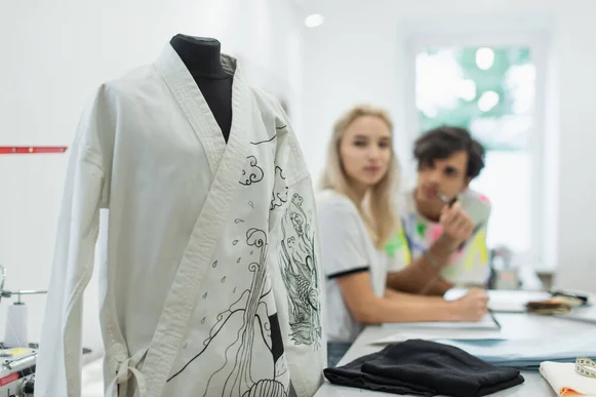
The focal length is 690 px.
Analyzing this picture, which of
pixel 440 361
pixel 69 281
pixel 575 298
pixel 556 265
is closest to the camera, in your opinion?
pixel 69 281

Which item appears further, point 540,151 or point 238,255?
point 540,151

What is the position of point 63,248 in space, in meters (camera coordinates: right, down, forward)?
(-0.39, 0.08, 1.15)

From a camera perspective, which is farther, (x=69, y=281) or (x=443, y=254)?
(x=443, y=254)

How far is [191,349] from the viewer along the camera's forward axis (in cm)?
115

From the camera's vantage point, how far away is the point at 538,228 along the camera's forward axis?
452 cm

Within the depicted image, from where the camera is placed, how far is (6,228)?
58.0 inches

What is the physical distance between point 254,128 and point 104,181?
301 millimetres

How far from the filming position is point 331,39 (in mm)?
4367

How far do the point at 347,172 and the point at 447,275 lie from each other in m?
0.67

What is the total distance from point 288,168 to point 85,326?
718 mm

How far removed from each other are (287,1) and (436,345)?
8.93 feet

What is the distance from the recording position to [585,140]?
4065 mm

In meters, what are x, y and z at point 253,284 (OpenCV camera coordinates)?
(-0.08, 0.15, 1.21)

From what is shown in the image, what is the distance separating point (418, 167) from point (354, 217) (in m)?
0.74

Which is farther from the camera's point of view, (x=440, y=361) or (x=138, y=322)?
(x=440, y=361)

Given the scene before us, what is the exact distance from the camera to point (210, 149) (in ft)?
3.88

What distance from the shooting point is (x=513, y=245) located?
4.55 m

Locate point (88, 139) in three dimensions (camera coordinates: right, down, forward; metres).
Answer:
(-0.34, -0.10, 1.12)

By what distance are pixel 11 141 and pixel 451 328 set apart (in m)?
1.28

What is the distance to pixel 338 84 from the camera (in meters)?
4.38

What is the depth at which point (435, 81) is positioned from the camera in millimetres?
4671

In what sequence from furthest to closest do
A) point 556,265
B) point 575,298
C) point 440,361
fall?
point 556,265 → point 575,298 → point 440,361
